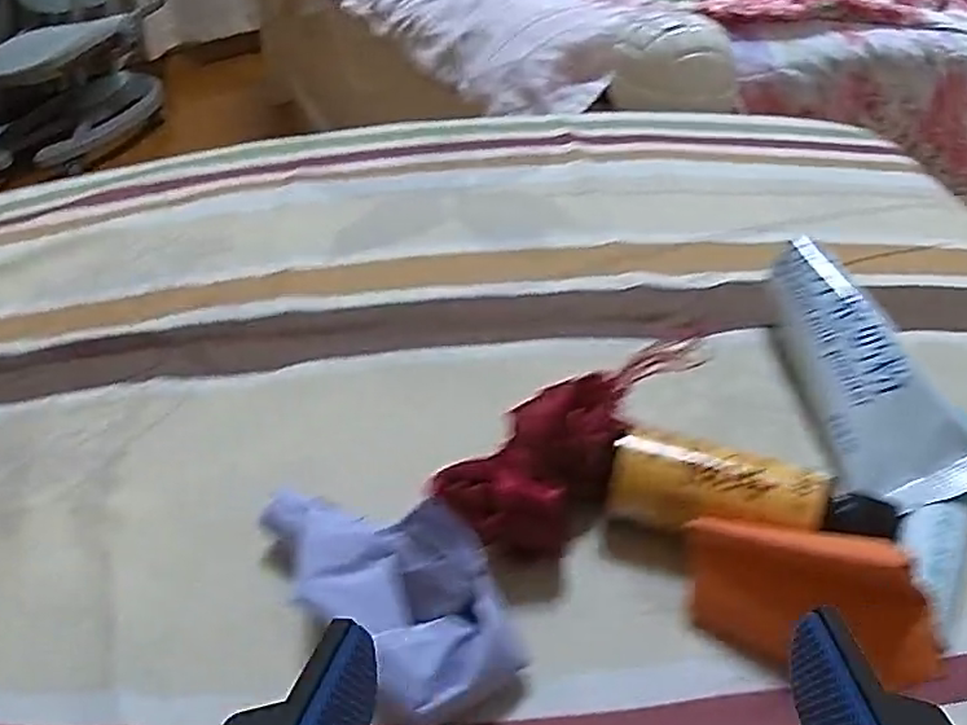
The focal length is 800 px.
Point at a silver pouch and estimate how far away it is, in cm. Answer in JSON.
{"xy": [870, 374], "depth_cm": 20.6}
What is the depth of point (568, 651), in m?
0.169
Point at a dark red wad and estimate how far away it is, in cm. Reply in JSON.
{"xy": [533, 458], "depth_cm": 18.4}
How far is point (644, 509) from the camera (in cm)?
18.2
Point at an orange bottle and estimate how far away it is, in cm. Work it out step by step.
Pixel: (721, 480)
Endpoints: (612, 470), (896, 524)
Span in the image = √((896 - 612)² + (524 - 470)²) = 289 px
Real span ≈ 6.8 cm
Distance from the camera = focal length × real span / span in the image = 800 × 6.8 / 289 = 18.8 cm
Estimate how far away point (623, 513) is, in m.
0.184
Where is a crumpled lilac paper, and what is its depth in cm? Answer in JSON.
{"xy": [417, 614], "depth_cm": 15.8}
